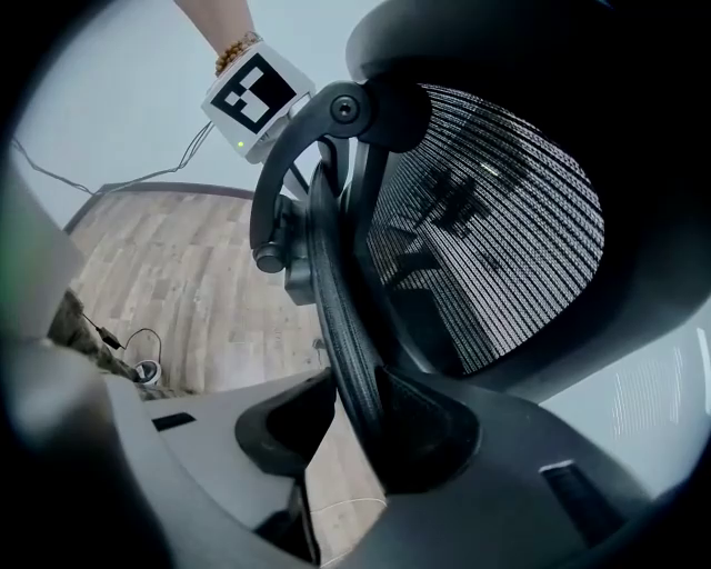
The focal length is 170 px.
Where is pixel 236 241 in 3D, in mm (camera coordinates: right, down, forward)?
(-868, -299, 1038)

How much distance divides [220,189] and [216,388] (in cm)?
159.5

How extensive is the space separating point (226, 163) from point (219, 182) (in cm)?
18.6

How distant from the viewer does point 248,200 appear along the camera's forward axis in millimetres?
1328

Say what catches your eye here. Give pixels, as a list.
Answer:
- mesh (501, 221)

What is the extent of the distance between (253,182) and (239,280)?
1002 mm

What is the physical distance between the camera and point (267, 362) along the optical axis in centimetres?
74.6

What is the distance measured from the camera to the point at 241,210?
1.22 metres

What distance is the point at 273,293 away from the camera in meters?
0.98

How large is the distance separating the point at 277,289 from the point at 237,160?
1.22 m

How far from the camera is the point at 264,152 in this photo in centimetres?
13.1

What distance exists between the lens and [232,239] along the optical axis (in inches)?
40.81

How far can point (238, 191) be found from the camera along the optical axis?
125.1cm

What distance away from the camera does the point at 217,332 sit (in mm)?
698

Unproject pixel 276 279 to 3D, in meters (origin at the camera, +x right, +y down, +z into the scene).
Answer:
(-0.530, -0.025, 1.039)

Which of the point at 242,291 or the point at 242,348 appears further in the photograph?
the point at 242,291
